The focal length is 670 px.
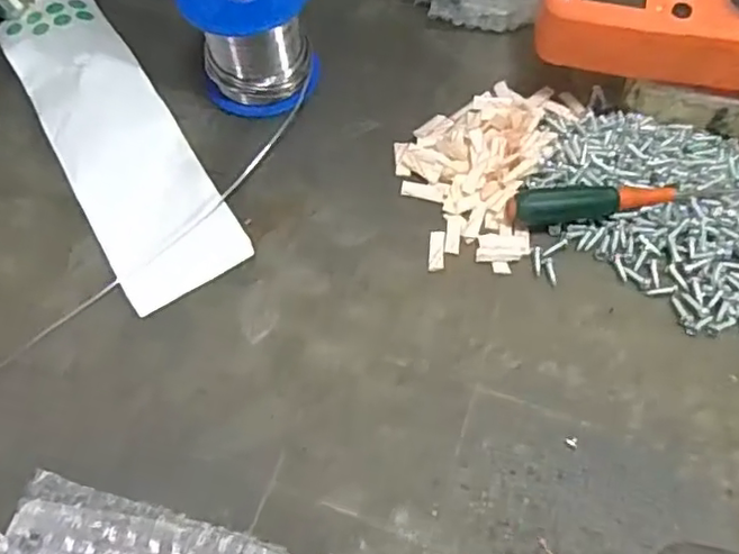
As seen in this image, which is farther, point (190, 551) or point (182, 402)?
point (182, 402)

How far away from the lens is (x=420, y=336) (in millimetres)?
298

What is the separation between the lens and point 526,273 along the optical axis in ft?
1.018

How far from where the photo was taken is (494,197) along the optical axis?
1.059ft

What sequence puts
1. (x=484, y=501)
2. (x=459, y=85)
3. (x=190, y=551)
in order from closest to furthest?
(x=190, y=551), (x=484, y=501), (x=459, y=85)

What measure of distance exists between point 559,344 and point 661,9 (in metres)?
0.156

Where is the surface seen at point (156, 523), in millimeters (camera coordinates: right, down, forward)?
(-78, 90, 245)

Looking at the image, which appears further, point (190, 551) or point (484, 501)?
point (484, 501)

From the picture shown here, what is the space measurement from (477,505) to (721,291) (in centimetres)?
14.7

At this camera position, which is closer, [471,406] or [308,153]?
[471,406]

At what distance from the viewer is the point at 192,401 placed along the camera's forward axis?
289 mm

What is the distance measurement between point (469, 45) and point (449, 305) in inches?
6.43

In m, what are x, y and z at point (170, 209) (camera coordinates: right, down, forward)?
(-0.098, -0.033, 0.325)

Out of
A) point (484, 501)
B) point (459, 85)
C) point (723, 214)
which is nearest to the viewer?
point (484, 501)

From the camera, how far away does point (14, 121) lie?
0.360 m

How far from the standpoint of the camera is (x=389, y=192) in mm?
333

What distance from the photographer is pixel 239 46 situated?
1.097ft

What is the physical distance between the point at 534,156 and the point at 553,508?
0.164 metres

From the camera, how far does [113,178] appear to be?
33.1cm

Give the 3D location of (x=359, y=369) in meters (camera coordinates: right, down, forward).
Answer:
(-0.004, 0.040, 0.293)

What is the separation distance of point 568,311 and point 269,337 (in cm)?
13.6

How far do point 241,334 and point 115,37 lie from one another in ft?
0.657

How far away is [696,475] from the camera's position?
0.268 m
